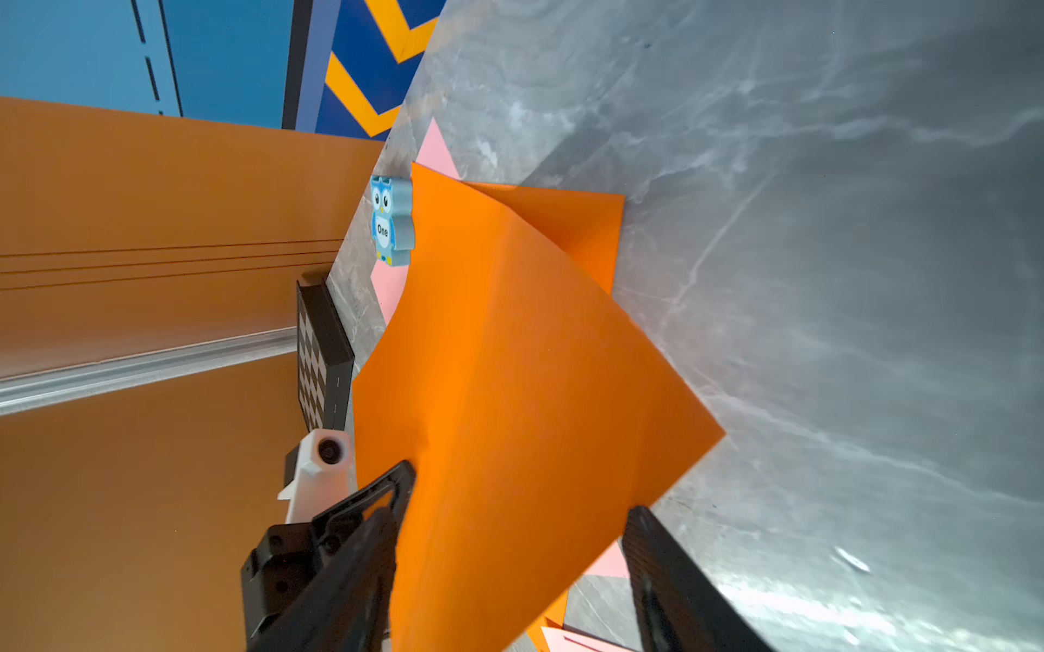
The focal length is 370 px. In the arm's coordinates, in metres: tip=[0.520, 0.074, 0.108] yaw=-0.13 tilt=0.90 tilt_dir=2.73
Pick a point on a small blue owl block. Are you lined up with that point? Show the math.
Small blue owl block: pixel (393, 234)
Where the gripper would land if lowered straight down: (688, 412)
Error right in the image ≈ -0.248 m
Error up in the image ≈ 0.062 m
Image right, in the arm's axes = (cos(yaw), sin(yaw)) = (cos(-0.13), sin(-0.13)) = (0.992, -0.130)
Image up, in the arm's axes = (-sin(yaw), cos(yaw)) = (0.130, 0.992)
Move = error right × image right + error up × image up = -0.248 × (0.992, -0.130) + 0.062 × (0.130, 0.992) = (-0.238, 0.094) m
Goal = tip + move = (0.520, 0.074) + (-0.238, 0.094) = (0.282, 0.168) m
Length of the move = √((-0.238)² + 0.094²) = 0.256 m
Lined up (within 0.02 m)? 0.256 ≥ 0.02, so no
